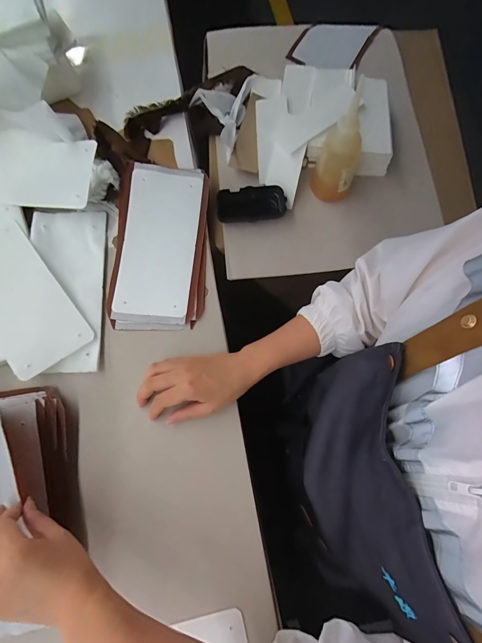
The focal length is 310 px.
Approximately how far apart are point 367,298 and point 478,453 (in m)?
0.228

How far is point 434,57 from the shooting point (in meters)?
0.698

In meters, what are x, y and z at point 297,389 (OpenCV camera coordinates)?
(0.103, 0.128, 0.565)

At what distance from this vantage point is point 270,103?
21.49 inches

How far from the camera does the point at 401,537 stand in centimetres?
22.9

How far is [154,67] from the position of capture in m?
0.618

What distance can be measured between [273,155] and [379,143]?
18.7 cm

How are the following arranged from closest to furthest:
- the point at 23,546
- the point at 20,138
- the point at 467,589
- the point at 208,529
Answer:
the point at 467,589 → the point at 23,546 → the point at 208,529 → the point at 20,138

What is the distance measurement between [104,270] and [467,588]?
1.698 feet

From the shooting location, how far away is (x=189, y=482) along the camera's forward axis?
39.9 cm

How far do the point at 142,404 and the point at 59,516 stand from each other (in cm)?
16.4

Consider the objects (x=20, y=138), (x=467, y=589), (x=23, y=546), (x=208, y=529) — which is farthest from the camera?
(x=20, y=138)

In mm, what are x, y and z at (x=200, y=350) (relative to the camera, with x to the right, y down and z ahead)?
(-61, 46, 451)

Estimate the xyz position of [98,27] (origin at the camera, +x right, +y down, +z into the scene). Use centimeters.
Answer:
(-55.0, -111.6, 126.7)

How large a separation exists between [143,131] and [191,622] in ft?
2.313

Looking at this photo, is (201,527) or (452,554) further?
(201,527)

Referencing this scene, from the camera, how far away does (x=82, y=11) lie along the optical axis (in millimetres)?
1230

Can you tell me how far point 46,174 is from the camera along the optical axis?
1.625 ft

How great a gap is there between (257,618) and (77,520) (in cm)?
24.8

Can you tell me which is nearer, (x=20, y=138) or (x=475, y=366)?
(x=475, y=366)

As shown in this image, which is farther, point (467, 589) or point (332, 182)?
point (332, 182)

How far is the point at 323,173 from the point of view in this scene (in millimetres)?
496

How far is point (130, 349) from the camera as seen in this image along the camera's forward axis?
1.466 ft
